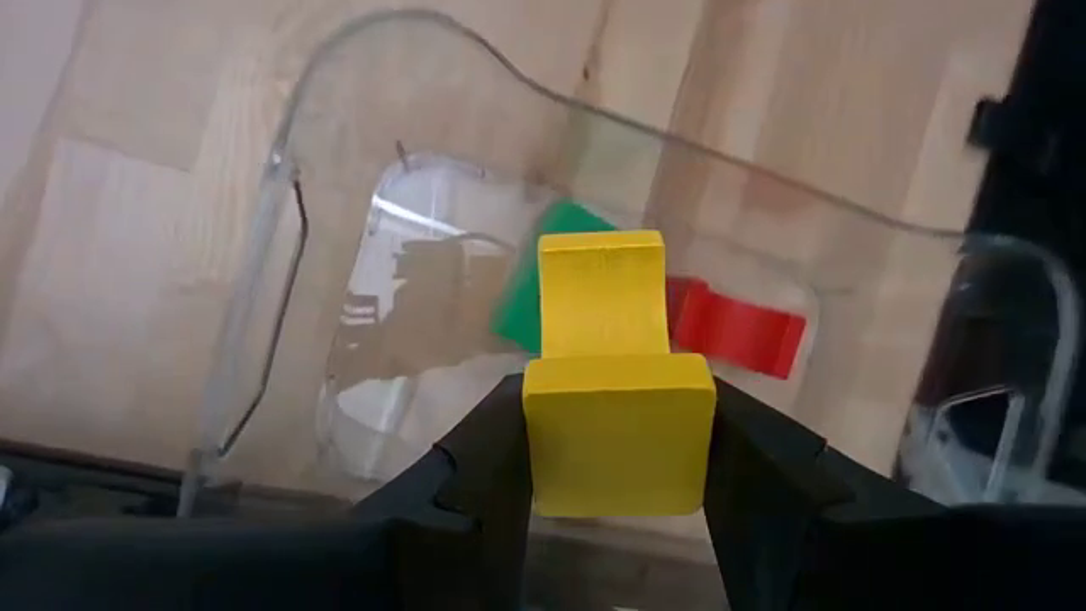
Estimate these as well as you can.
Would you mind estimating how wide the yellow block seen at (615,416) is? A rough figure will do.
3cm
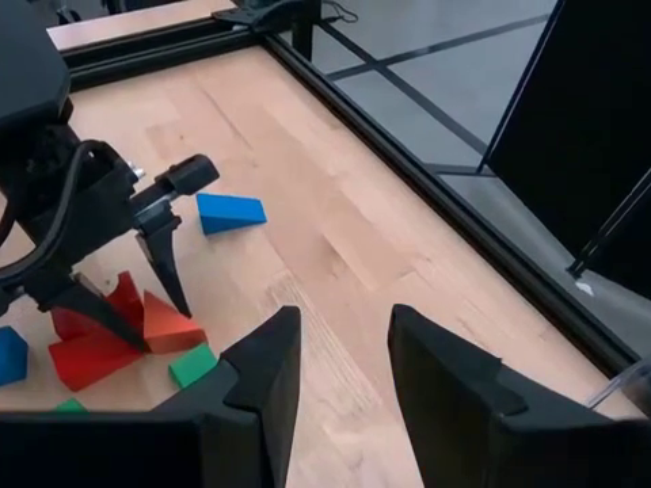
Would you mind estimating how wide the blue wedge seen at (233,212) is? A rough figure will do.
3cm
